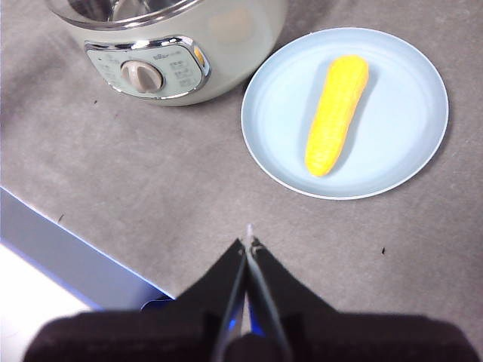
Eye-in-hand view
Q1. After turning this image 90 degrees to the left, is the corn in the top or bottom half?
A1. top

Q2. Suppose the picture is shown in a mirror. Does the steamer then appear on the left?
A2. no

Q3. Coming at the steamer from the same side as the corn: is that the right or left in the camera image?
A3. right

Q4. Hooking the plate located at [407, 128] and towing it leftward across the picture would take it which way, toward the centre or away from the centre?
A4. toward the centre

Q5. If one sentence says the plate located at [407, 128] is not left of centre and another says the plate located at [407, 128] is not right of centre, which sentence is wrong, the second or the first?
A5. the second

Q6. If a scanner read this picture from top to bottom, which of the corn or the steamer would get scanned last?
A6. the corn

